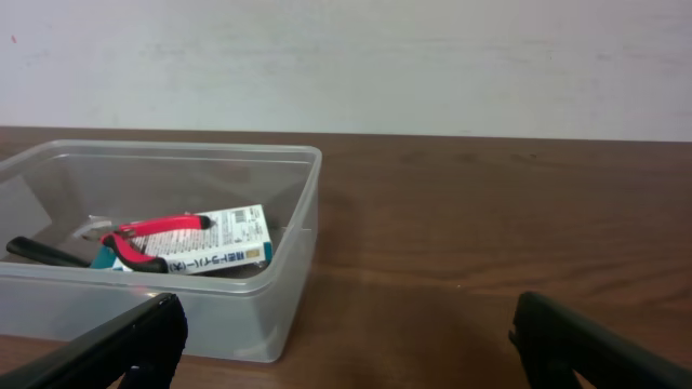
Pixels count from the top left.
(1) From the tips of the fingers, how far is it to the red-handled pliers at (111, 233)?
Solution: That's about 0.298 meters.
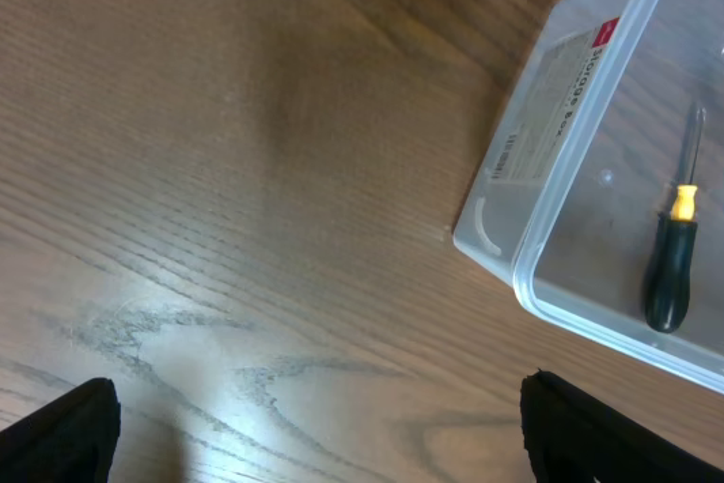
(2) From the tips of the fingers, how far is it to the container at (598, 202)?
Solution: That's about 0.270 meters.
